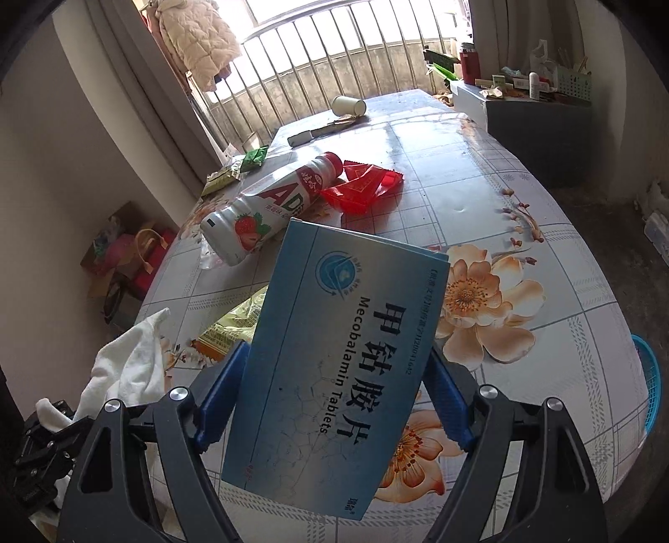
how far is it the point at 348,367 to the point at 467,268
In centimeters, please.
15.4

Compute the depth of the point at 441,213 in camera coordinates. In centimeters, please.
24.2

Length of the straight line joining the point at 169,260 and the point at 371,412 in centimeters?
42.5

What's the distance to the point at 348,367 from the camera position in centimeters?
9.1

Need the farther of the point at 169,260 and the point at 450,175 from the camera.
point at 169,260

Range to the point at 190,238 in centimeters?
39.9

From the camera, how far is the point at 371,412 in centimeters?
8.8

